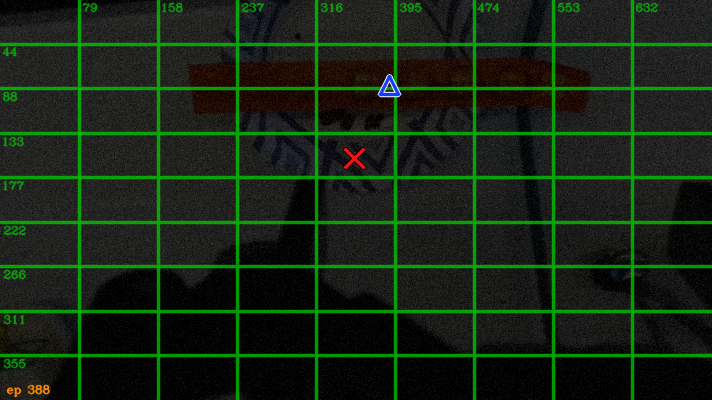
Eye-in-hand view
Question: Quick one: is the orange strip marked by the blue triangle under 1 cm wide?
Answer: no

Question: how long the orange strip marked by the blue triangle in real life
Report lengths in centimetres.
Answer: 22.9 cm

